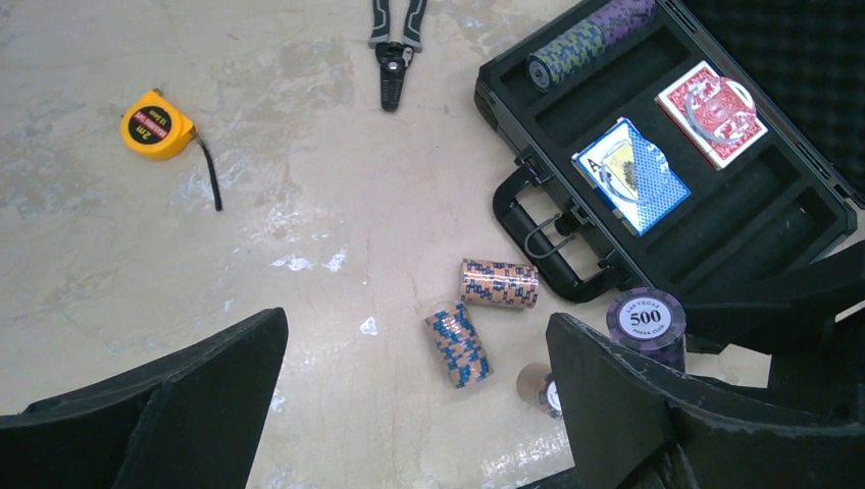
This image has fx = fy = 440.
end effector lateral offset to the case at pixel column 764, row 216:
310 mm to the right.
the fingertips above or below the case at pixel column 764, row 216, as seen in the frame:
Below.
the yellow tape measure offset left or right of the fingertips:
261 mm to the left.
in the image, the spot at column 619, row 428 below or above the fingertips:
Below.
